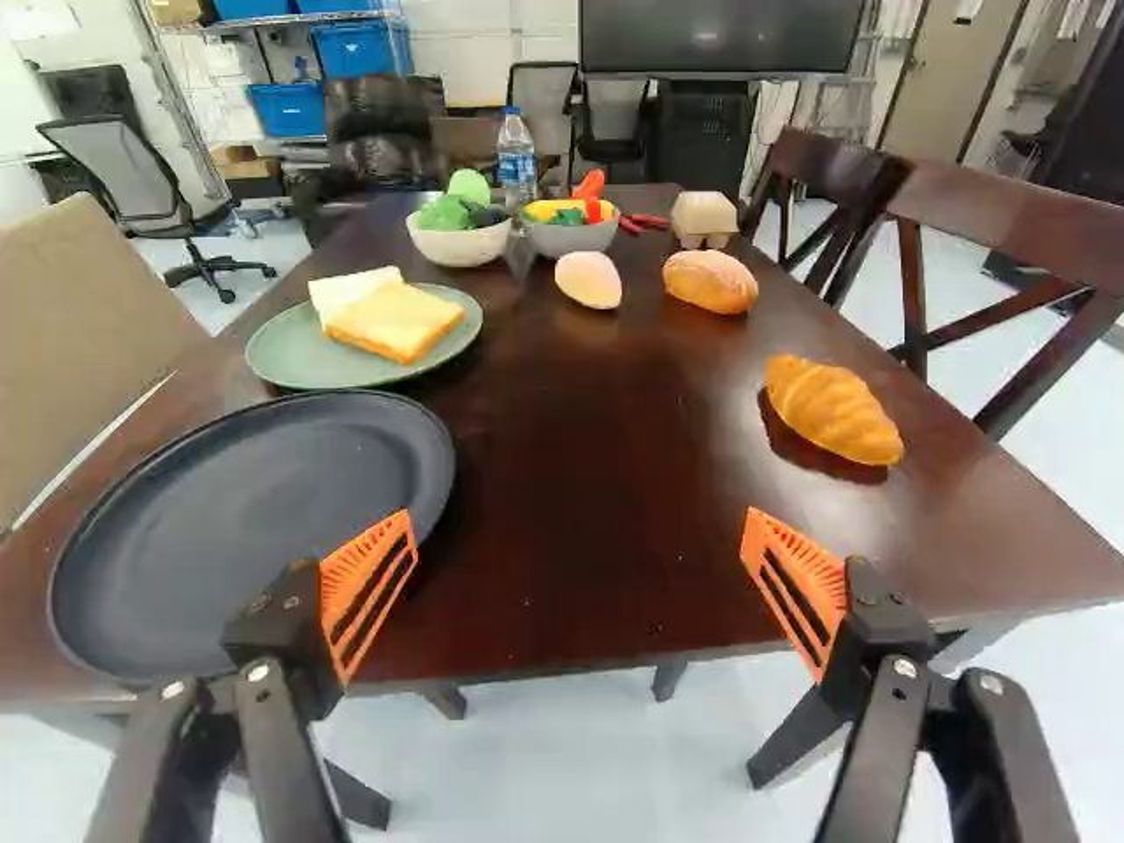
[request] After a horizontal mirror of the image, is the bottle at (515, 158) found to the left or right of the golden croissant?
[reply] Right.
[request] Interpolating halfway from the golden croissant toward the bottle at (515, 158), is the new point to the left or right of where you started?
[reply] Left.
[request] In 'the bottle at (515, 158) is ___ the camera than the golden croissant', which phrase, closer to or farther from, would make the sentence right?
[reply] Farther from.
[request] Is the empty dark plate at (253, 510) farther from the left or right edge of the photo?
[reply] Right.
